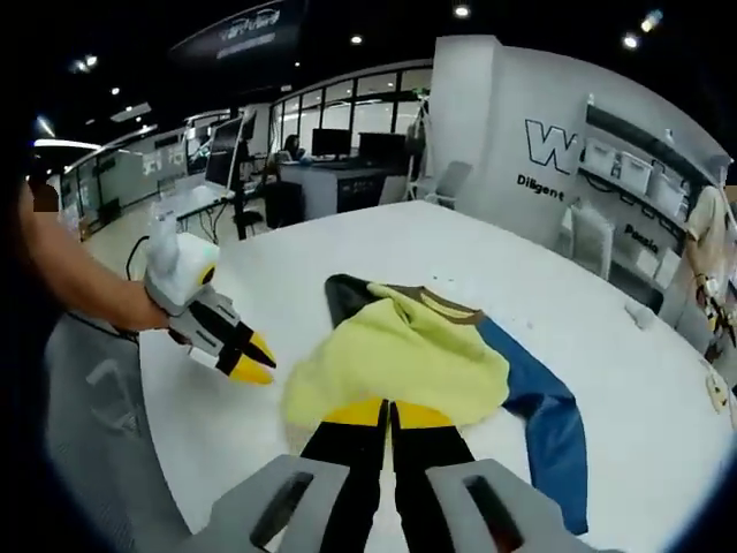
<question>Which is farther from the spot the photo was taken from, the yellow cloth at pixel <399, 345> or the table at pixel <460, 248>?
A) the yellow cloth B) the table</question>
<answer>B) the table</answer>
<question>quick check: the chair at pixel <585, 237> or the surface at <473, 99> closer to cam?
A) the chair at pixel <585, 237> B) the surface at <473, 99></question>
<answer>A) the chair at pixel <585, 237></answer>
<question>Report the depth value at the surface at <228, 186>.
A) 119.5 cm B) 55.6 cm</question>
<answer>B) 55.6 cm</answer>
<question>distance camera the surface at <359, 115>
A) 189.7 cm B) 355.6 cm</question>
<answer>B) 355.6 cm</answer>
